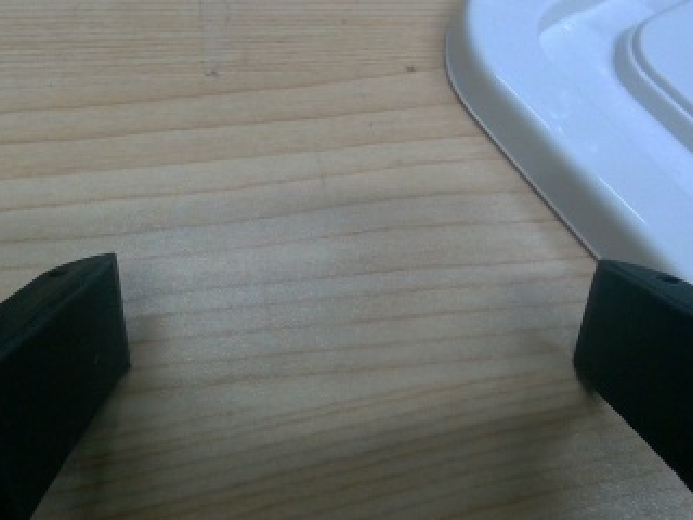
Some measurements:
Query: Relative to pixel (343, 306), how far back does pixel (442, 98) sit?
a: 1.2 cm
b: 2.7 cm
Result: b
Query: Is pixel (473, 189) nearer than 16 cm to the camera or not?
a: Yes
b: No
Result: a
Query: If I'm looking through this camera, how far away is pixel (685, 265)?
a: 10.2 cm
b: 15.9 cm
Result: a
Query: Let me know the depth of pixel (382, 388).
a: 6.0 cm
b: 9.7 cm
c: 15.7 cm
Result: b
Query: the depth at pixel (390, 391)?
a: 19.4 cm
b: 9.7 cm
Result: b
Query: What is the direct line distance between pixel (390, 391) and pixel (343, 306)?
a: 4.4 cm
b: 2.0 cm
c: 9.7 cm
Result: b
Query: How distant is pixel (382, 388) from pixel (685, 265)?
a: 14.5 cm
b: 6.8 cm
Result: b
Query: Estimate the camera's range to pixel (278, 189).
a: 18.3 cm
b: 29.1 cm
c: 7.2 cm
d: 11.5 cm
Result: d
